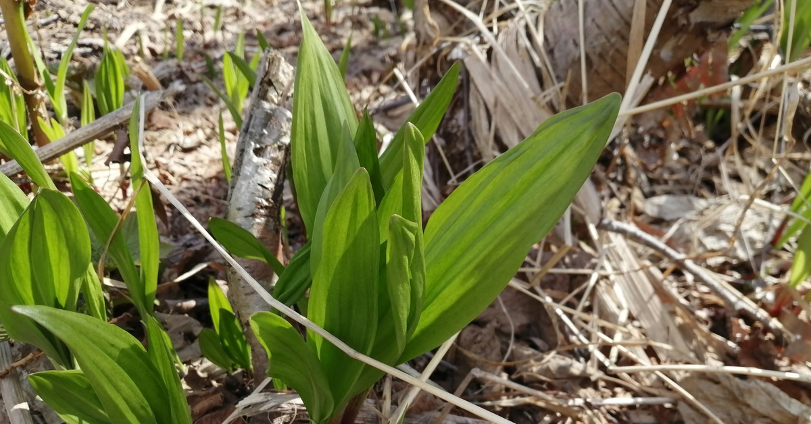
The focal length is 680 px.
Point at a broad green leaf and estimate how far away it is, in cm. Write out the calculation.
Pixel: (504, 218)
Edges: (402, 359), (611, 94)
Size in pixels = √((611 − 402)² + (359 − 94)²) = 337 px
Actual size ≈ 15.0 cm
Distance = focal length × actual size / size in pixels = 680 × 15.0 / 337 = 30.3 cm
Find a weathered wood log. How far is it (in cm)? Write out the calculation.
Pixel: (259, 187)
Edges: (255, 372), (272, 51)
Size in pixels = √((272 − 255)² + (372 − 51)²) = 321 px
Actual size ≈ 19.5 cm
Distance = focal length × actual size / size in pixels = 680 × 19.5 / 321 = 41.3 cm
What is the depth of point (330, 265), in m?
0.29
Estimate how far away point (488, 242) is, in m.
0.30
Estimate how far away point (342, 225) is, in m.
0.28
